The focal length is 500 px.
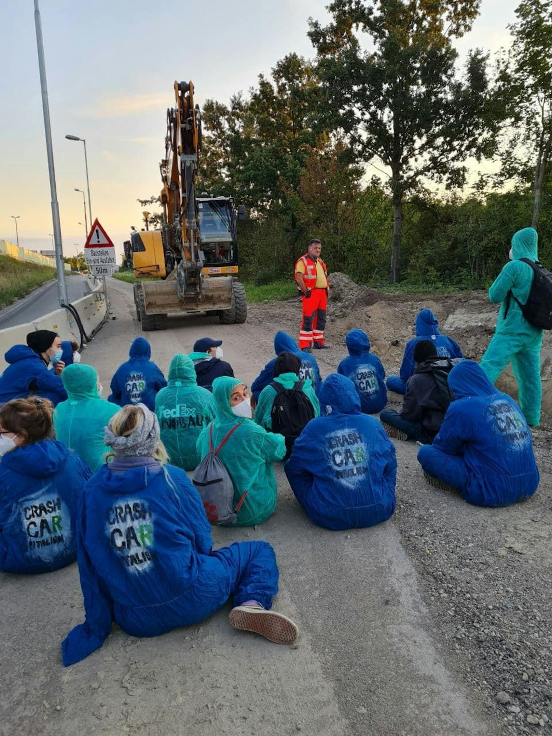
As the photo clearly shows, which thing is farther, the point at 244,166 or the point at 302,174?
the point at 244,166

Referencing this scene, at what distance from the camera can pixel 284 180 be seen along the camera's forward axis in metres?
24.5

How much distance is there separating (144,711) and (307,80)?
1253 inches

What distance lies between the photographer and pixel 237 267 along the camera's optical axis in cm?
1698

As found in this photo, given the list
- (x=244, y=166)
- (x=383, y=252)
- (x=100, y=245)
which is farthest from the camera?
(x=244, y=166)

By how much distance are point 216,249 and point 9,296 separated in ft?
64.3

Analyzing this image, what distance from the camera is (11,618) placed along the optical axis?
2.97 m

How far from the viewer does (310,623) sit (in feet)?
9.16

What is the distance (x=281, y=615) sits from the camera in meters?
2.62

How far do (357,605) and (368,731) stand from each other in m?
0.83

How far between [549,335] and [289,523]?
6.36 m

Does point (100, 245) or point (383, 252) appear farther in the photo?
point (383, 252)

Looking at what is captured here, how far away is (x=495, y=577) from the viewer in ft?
10.1

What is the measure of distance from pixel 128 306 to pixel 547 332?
59.5 feet

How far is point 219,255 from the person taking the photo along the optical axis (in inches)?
674

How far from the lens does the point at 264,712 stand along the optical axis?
2221mm

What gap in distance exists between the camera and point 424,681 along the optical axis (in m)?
2.35

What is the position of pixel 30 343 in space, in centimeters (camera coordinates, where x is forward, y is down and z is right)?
(541, -27, -264)

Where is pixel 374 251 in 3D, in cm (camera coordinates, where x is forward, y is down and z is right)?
(2019, -470, 395)

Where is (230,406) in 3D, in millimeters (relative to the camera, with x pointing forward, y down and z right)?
(3568, 277, -322)

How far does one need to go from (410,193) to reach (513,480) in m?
17.9

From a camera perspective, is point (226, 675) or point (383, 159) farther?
point (383, 159)

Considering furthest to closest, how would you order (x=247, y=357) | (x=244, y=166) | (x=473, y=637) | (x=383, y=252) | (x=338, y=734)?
(x=244, y=166) > (x=383, y=252) > (x=247, y=357) > (x=473, y=637) > (x=338, y=734)
